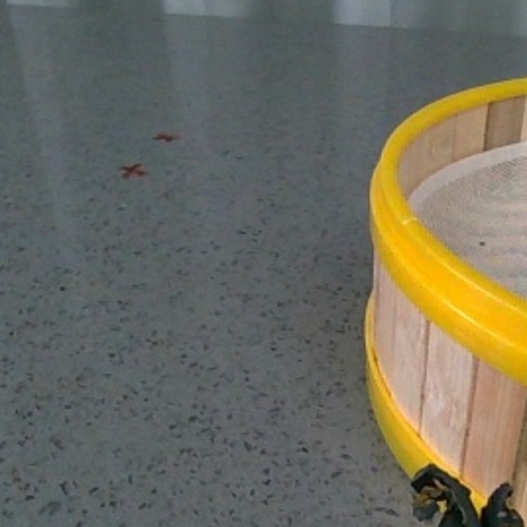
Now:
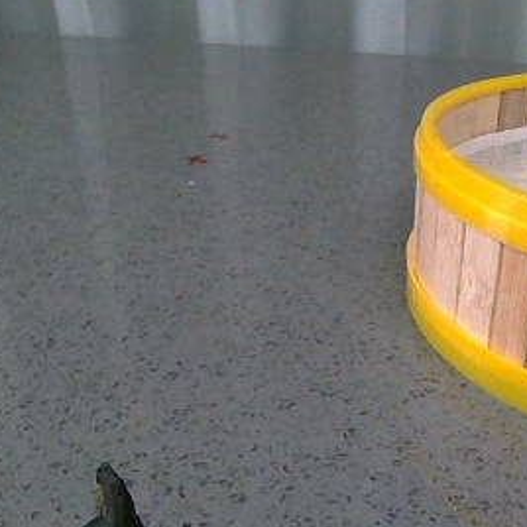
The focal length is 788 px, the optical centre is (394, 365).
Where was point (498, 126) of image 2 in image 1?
[485, 145]
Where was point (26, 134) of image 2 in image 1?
out of view
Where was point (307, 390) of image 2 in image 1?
out of view
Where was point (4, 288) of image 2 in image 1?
out of view
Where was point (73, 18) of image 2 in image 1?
out of view
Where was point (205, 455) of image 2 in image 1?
out of view
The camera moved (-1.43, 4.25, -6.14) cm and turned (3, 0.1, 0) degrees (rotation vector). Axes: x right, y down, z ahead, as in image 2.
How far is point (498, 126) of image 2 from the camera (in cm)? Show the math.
Match in image 1: (485, 145)
Lens distortion: small
With the camera's turn undone = (485, 145) rotated by (-3, -0.1, 0) degrees = (482, 189)
Parallax in y = 189 - 126 = 63 px
Pixels from centre = 189 - 365 = -176 px
Depth = (focal length * move down - pixels from centre * move ahead) / parallax = (788 * 4.25 - (-176) * (-6.14)) / 63 = (3349 - 1080.64) / 63 = 2268.36 / 63 = 36.0 cm
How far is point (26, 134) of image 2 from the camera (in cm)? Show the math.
Match in image 1: out of view, so can't triangulate
Depth: about 48.0 cm
